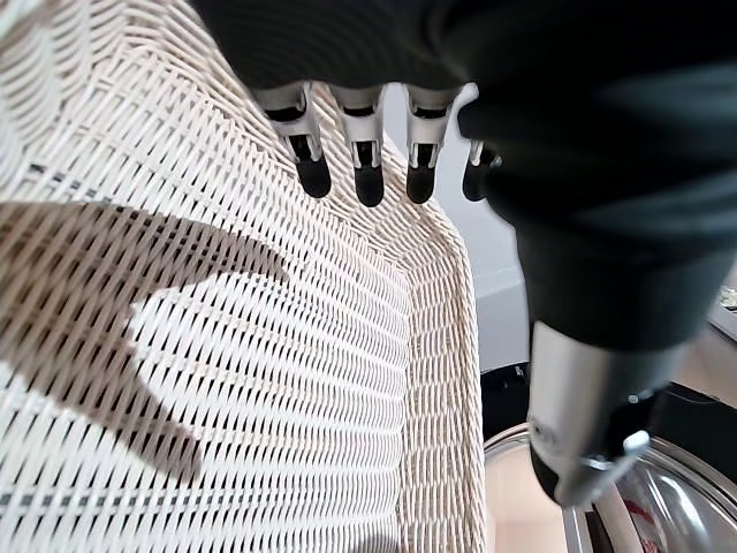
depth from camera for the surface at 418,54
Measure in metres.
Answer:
0.063
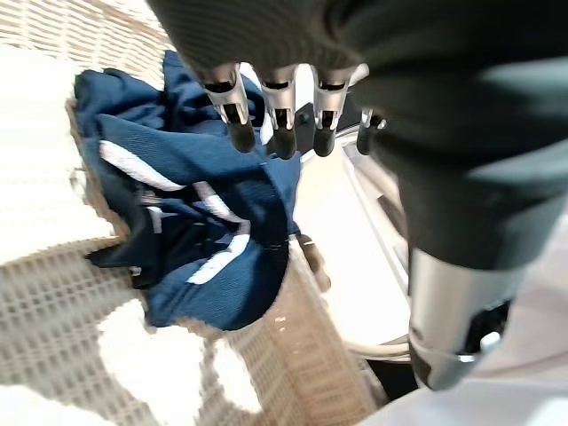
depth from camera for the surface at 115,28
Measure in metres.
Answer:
0.242
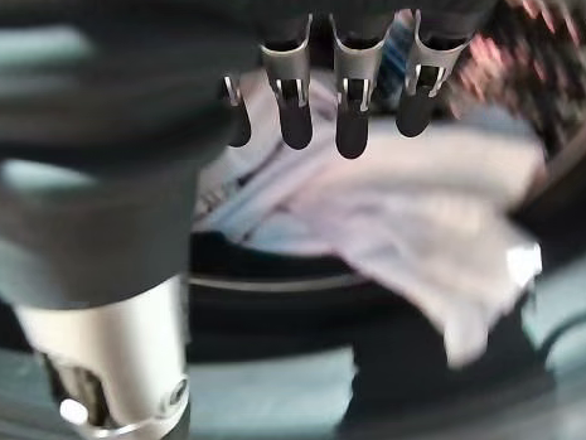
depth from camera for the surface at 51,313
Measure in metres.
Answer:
0.066
